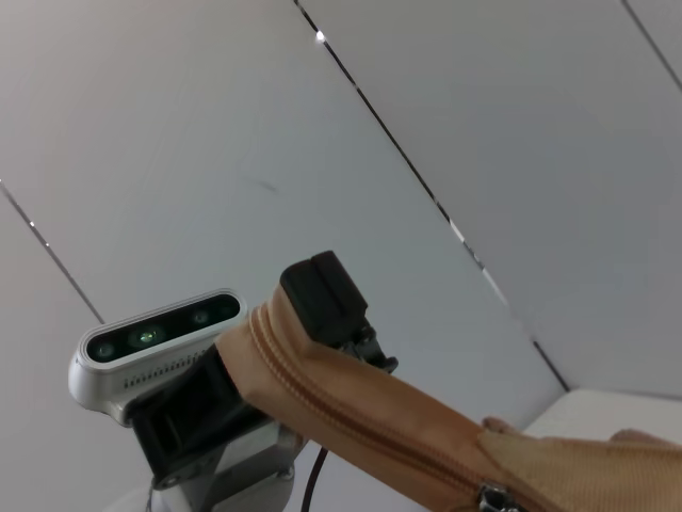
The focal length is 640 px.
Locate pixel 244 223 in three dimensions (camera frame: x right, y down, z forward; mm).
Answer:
(-120, -39, 743)

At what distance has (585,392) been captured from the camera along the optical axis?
777mm

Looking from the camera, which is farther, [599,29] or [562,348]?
[562,348]

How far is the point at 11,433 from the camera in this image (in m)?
0.67

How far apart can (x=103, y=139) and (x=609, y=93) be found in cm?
51.4

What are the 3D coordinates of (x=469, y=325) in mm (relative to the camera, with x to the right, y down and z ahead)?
(150, 85, 798)

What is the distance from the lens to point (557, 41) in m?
0.53

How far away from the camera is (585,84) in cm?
53.8

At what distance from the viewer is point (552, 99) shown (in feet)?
1.88

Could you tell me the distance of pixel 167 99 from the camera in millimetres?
733

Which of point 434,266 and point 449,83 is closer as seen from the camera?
point 449,83

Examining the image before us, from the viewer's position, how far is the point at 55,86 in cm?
70.5

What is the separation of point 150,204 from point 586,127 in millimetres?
457

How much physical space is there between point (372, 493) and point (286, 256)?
0.29m

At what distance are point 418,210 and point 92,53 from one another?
41.1 centimetres

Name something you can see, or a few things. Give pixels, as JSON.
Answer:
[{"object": "zipper", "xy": [364, 428]}]

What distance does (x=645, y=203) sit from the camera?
1.851 feet

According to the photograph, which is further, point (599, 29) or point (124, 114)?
point (124, 114)
